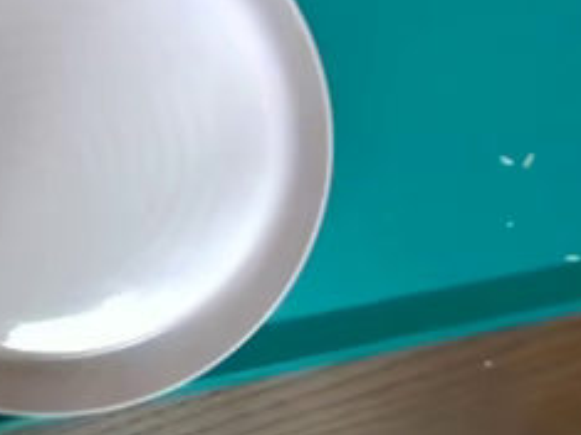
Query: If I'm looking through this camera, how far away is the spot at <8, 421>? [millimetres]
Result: The depth is 285 millimetres.
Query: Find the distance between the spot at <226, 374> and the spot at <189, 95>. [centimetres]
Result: Close to 10.7 centimetres.
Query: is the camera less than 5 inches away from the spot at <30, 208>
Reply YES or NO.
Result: NO
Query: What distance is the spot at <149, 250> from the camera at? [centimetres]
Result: It's about 29.3 centimetres away.
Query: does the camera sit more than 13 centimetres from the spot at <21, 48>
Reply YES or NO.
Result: YES
